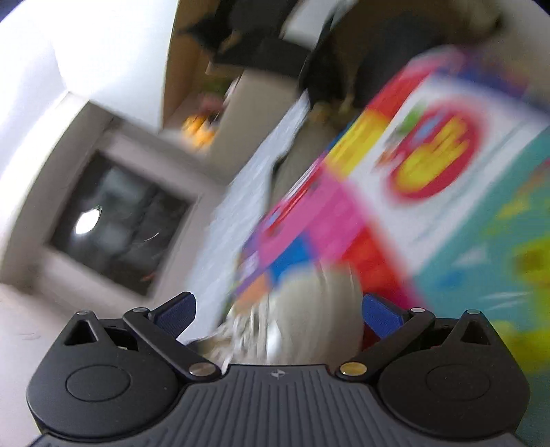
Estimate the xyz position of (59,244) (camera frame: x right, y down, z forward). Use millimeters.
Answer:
(-2579, 74, 2256)

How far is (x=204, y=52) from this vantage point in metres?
1.57

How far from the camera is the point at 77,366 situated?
0.150 ft

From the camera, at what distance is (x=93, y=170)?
8.246 feet

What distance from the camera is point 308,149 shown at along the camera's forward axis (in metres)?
0.92

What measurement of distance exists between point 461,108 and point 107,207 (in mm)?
3255

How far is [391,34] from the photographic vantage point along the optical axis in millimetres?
654

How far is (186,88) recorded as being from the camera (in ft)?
6.37

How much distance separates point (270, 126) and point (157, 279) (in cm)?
210.4

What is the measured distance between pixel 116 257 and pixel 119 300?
1.584 ft

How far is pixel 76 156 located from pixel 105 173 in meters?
0.45

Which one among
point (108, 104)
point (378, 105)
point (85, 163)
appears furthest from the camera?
point (85, 163)

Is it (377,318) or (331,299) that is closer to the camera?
(377,318)

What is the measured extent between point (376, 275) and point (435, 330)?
0.471 ft

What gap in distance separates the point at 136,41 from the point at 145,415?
6.190 ft

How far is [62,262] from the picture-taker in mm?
2225

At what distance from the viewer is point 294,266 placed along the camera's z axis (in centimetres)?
35.7

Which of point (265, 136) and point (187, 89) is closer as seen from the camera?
point (265, 136)

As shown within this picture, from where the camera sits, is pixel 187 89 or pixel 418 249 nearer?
pixel 418 249

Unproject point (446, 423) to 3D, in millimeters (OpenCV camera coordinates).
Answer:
(34, 37, 33)

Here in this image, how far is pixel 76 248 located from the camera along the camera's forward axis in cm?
235.0

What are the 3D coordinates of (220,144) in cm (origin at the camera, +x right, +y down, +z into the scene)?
(-42.9, -69.2, 179.7)

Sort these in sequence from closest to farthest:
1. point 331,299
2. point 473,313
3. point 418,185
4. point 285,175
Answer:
1. point 473,313
2. point 331,299
3. point 418,185
4. point 285,175
